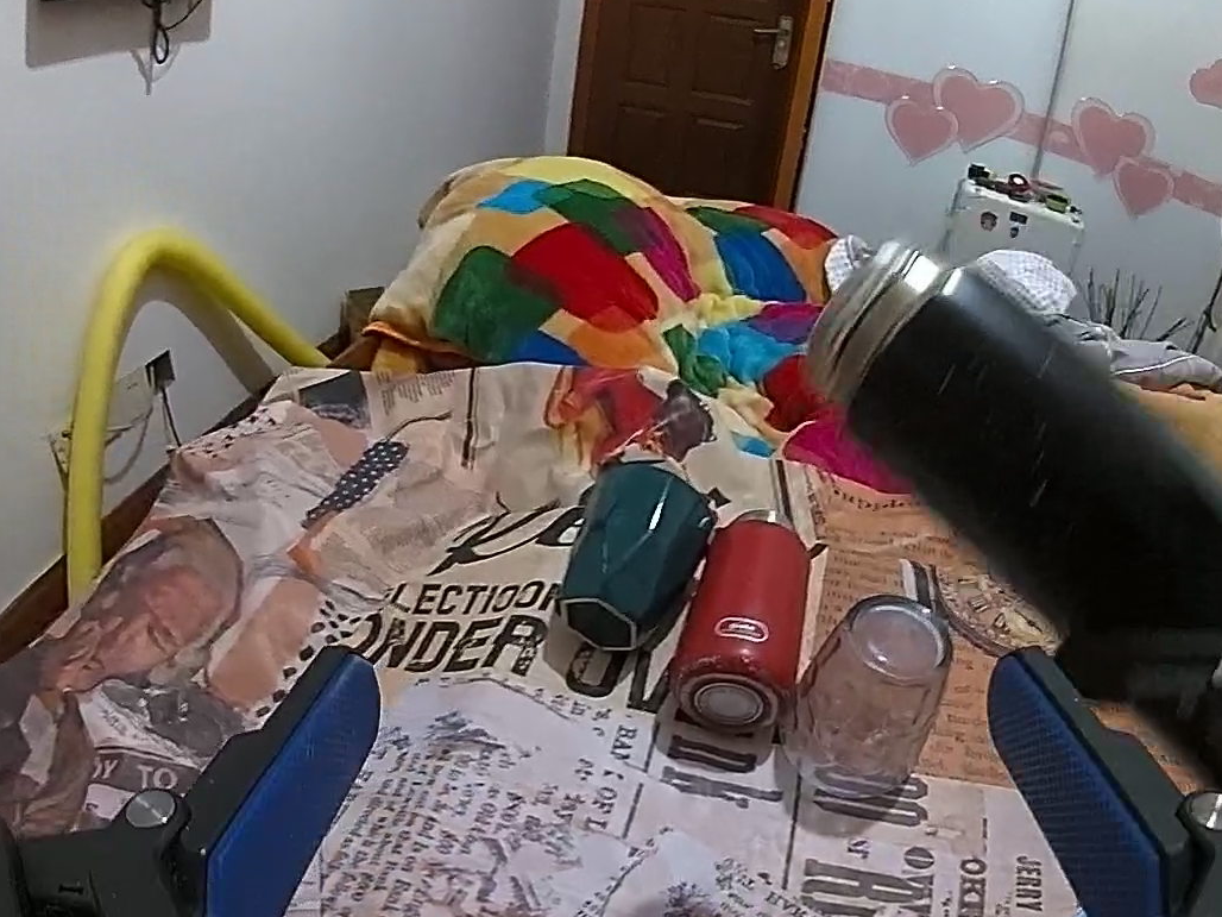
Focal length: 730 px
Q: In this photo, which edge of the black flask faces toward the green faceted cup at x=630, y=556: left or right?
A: Left
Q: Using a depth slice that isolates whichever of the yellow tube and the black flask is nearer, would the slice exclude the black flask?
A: No
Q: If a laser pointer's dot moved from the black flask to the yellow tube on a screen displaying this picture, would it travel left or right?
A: Left
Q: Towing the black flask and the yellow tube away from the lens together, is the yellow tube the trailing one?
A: No
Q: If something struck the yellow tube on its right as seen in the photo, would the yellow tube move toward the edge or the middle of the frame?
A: The edge
